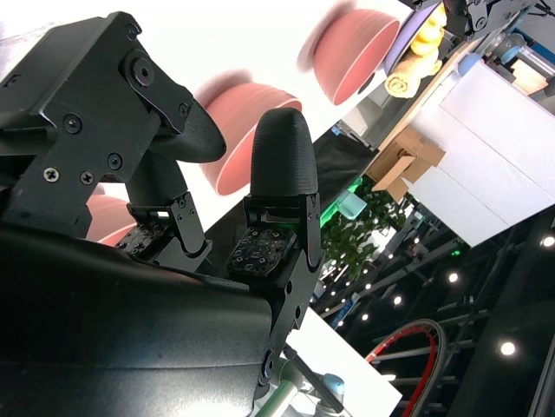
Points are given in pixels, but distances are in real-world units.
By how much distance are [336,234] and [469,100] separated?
1.846m

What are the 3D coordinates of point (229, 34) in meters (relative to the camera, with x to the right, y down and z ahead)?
(-0.039, -0.135, 0.259)

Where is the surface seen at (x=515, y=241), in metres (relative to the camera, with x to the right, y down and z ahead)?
(2.371, 0.310, 3.406)

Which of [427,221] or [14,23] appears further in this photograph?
[427,221]

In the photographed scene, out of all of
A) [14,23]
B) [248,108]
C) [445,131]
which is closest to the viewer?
[14,23]

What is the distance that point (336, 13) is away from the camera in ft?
1.260

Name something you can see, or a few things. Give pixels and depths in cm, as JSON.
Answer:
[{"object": "cardboard box", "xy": [401, 162], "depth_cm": 225.2}]

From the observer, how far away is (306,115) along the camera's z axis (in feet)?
1.927

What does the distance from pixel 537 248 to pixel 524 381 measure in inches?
47.50

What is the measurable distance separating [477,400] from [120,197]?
123.04 inches

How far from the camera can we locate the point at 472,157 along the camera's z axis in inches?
85.11

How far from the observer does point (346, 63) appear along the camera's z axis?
0.376 meters

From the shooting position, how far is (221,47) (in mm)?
263

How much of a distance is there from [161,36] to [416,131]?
239.2 centimetres

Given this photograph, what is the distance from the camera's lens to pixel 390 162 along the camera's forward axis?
232.6 cm

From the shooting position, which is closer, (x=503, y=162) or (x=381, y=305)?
(x=503, y=162)

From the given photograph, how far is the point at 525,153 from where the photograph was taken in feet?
6.363

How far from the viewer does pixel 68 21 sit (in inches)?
6.13
